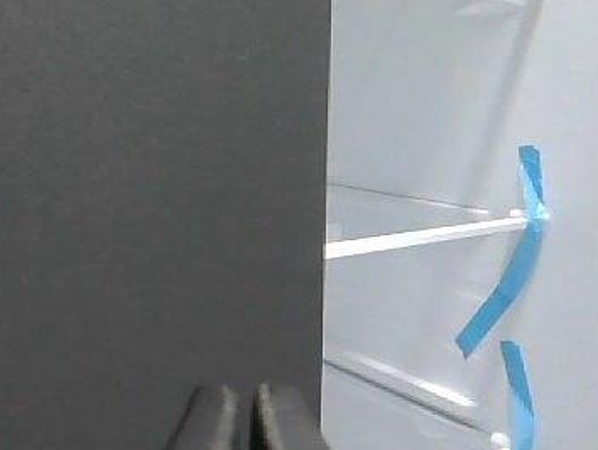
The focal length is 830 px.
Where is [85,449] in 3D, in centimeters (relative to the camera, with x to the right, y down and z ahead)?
(-9.2, 9.6, 35.5)

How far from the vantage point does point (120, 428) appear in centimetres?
36.3

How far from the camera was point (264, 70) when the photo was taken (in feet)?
1.24

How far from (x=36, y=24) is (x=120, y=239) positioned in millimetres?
93

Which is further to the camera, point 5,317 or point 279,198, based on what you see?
point 279,198

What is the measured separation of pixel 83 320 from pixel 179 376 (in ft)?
0.18

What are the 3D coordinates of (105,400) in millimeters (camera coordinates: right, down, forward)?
(-83, 75, 356)

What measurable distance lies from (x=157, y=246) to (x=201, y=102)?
0.07 m

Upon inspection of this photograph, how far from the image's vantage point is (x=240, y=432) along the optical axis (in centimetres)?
28.1

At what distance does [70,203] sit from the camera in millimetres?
331

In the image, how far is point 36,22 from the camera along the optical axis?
31.2 centimetres

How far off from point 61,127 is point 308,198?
0.13 m

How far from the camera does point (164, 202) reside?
35.8 centimetres

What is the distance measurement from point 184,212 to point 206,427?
0.27m

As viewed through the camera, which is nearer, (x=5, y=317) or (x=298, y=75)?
(x=5, y=317)

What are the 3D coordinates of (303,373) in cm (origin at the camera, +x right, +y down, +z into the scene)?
(0.2, 7.0, 39.4)

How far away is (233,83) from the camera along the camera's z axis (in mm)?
369

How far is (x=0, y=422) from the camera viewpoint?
0.33 m

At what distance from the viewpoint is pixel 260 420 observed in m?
0.10

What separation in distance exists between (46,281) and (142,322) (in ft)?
0.16
